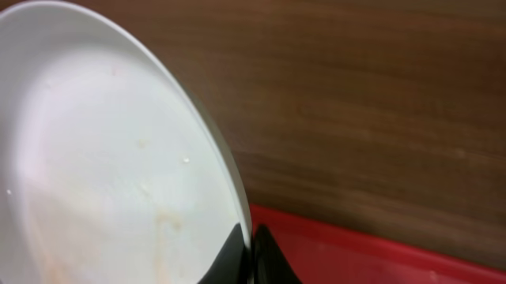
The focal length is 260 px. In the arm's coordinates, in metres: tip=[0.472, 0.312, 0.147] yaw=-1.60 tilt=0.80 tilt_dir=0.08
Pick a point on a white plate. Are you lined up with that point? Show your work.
White plate: pixel (123, 193)
Spot straight below the gripper: (268, 237)
Error right in the picture ≈ -0.073 m
Error up in the picture ≈ 0.021 m
Picture right, in the arm's axes = (cos(yaw), sin(yaw)) = (cos(-1.60), sin(-1.60)) = (-0.029, -1.000)
Picture up, in the arm's axes = (-sin(yaw), cos(yaw)) = (1.000, -0.029)
Move = error right × picture right + error up × picture up = -0.073 × (-0.029, -1.000) + 0.021 × (1.000, -0.029) = (0.023, 0.072) m
New position = tip + move = (0.472, 0.312) + (0.023, 0.072) = (0.495, 0.384) m
Distance to move = √(0.023² + 0.072²) = 0.076 m
Lined up (within 0.02 m)? 0.076 ≥ 0.02, so no
